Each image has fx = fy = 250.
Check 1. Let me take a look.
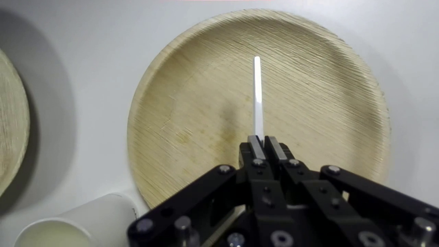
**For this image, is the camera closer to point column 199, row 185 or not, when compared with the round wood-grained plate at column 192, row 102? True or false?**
True.

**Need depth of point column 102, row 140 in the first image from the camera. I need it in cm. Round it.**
28

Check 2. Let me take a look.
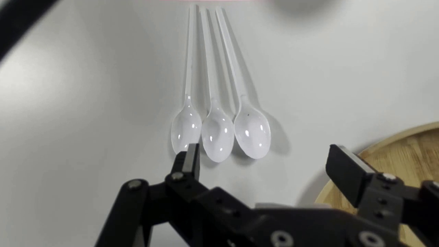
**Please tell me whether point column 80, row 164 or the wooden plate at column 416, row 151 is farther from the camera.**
point column 80, row 164

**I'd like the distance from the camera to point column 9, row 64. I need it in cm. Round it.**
31

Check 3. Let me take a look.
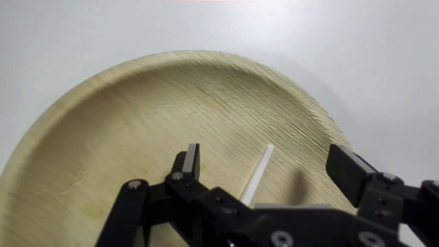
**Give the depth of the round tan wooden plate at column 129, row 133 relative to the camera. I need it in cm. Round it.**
18

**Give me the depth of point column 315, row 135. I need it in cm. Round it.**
18

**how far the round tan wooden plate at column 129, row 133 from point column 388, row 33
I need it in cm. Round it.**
22

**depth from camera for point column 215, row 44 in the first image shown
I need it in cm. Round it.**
24

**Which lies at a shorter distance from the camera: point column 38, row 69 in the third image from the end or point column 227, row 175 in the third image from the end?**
point column 227, row 175 in the third image from the end

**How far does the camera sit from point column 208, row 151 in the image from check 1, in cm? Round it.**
26

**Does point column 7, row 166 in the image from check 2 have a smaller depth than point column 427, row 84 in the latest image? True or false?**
False.

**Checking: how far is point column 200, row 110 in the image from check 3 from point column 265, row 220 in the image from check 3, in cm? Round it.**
11

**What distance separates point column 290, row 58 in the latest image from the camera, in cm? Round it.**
20

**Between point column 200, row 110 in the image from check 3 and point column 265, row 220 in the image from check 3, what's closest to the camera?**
point column 265, row 220 in the image from check 3

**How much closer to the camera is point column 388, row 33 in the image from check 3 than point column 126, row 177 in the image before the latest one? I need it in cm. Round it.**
10

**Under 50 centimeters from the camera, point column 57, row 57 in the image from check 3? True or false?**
True.

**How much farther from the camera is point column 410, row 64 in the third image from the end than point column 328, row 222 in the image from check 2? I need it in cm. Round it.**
15

